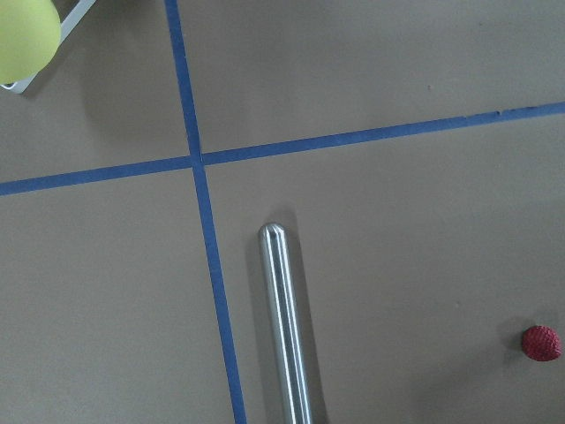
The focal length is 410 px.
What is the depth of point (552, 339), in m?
0.357
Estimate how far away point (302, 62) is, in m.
0.341
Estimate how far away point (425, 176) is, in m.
0.356
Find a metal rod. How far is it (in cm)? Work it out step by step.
Location: (271, 234)
Endpoints: (272, 326), (297, 322)
Apparent size = √((297 − 272)² + (326 − 322)²) = 25 px
Actual size ≈ 2.1 cm
Distance from the camera = focal length × actual size ÷ apparent size = 410 × 2.1 ÷ 25 = 34.4 cm
